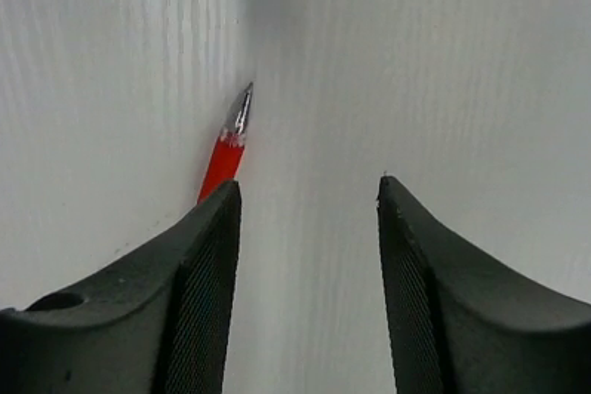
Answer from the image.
sideways move to the red pen (cm): left: 2.9
gripper advance to level with the red pen (cm): 4.9
